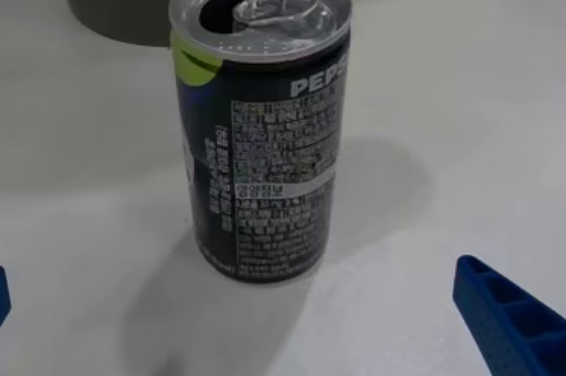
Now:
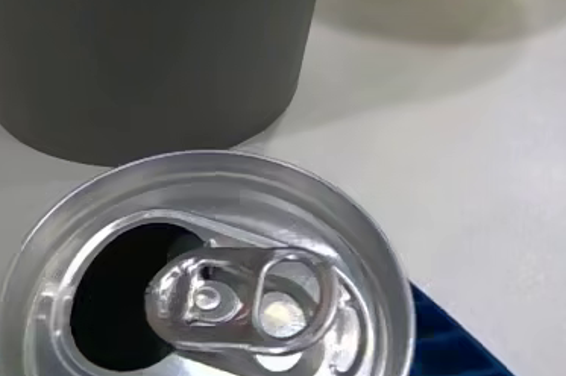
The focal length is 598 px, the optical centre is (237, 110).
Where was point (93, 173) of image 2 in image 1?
[159, 50]
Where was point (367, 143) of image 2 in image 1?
[358, 21]
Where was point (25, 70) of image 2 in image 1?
out of view
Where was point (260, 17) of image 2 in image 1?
out of view
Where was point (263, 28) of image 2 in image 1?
out of view
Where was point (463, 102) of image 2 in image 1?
out of view
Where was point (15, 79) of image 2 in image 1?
out of view
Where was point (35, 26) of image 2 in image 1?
out of view
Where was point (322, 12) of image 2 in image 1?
out of view
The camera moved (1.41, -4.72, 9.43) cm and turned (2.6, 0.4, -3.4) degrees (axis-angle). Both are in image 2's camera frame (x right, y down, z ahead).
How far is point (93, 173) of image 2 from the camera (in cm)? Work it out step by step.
Match in image 1: (159, 50)
Lens distortion: small
Corrected for the turn = (159, 50) rotated by (-2.6, -0.4, 3.4) degrees = (158, 73)
Disparity in y = 73 − 173 = -100 px
Pixels from centre = 73 − 110 = -37 px
Depth = (focal length × move down − pixels from centre × move ahead) ÷ disparity = (598 × (-4.72) − (-37) × 9.43) ÷ (-100) = (-2822.56 − (-348.91)) ÷ (-100) = -2473.65 ÷ (-100) = 24.7 cm
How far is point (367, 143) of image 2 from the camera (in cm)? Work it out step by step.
Match in image 1: (358, 21)
Lens distortion: small
Corrected for the turn = (358, 21) rotated by (-2.6, -0.4, 3.4) degrees = (357, 56)
Disparity in y = 56 − 143 = -87 px
Pixels from centre = 56 − 110 = -54 px
Depth = (focal length × move down − pixels from centre × move ahead) ÷ disparity = (598 × (-4.72) − (-54) × 9.43) ÷ (-87) = (-2822.56 − (-509.22)) ÷ (-87) = -2313.34 ÷ (-87) = 26.6 cm
